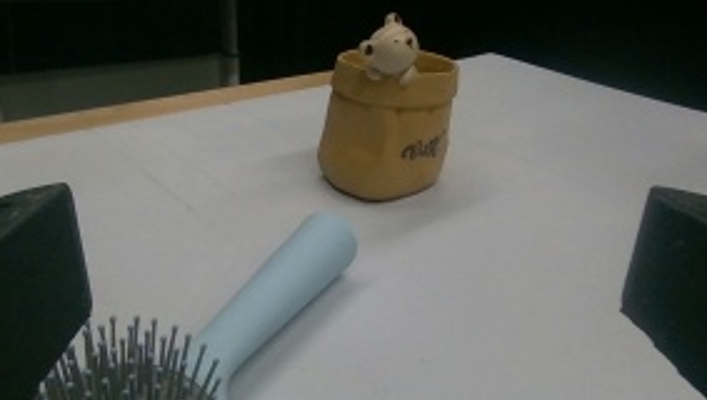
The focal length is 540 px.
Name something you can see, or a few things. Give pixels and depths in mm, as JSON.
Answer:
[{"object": "pot", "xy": [388, 123], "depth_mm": 315}]

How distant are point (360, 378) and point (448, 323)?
54 mm

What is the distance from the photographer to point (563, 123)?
0.508 m

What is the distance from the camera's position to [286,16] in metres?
1.965

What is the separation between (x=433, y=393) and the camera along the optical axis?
20.3 cm

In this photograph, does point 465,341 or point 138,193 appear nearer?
point 465,341

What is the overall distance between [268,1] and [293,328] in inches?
72.86

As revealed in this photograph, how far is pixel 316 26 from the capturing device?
206.4 cm

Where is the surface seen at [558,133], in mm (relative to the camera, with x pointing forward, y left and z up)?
(484, -177, 57)

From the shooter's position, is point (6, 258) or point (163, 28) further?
point (163, 28)

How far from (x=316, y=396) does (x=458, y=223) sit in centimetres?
15.9

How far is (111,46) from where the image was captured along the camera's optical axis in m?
1.697

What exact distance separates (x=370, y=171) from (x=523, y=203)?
105mm

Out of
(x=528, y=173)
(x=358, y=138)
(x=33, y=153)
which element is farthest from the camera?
(x=528, y=173)

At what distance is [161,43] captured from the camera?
1.797 m

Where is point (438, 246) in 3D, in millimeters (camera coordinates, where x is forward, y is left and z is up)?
(298, -46, -26)

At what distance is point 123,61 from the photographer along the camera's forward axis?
1.732 meters

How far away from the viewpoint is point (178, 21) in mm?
1814
